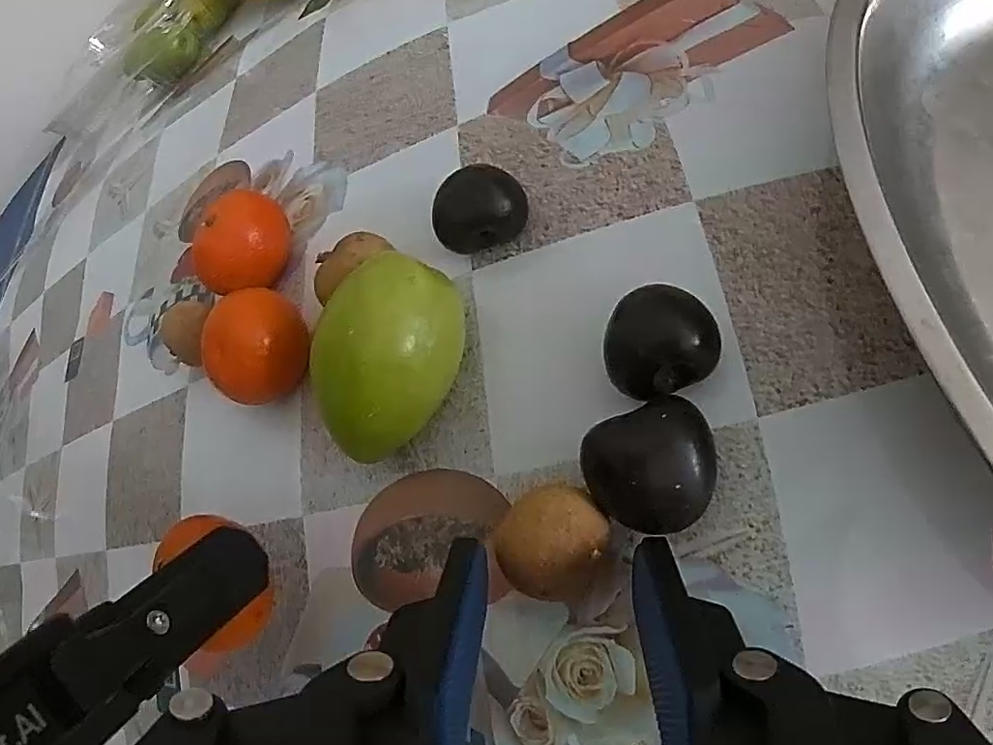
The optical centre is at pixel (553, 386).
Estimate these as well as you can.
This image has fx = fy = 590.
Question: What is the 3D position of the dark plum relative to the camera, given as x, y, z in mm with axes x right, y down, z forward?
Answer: (19, 12, 116)

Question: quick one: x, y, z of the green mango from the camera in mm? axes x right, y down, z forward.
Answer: (-38, -10, 134)

